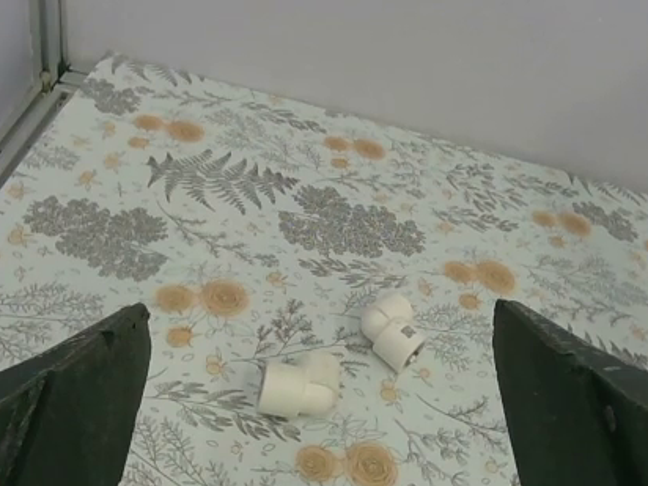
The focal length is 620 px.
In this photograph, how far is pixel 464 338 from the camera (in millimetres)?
551

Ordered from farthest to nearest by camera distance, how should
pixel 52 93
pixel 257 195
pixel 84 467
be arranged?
pixel 52 93 > pixel 257 195 > pixel 84 467

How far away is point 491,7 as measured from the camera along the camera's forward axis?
2.250 ft

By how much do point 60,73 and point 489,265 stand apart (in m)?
0.554

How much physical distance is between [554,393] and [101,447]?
0.086 metres

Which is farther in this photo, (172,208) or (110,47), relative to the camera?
(110,47)

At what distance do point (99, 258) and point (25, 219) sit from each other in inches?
3.00

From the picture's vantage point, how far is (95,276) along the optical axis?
50.1 cm

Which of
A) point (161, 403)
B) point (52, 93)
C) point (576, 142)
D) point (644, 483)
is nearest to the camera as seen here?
point (644, 483)

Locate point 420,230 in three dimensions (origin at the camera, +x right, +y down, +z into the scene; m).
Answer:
(0.102, -0.013, 0.648)

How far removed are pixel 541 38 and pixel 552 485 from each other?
0.693 meters

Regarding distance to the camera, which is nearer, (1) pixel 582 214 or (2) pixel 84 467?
(2) pixel 84 467

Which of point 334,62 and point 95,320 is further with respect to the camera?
point 334,62

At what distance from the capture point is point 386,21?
2.310ft

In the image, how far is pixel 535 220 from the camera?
2.338 ft

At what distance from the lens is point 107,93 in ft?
2.256

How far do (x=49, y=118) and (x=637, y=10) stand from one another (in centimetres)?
66.4

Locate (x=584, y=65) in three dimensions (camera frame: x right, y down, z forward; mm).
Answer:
(309, -211, 725)

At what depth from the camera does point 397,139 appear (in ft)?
2.517

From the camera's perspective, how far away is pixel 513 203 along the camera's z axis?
72.9 centimetres

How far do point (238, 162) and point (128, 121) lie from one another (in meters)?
0.127

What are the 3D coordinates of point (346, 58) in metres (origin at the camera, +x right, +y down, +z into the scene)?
(0.027, -0.221, 0.739)

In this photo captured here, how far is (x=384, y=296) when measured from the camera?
0.526 m
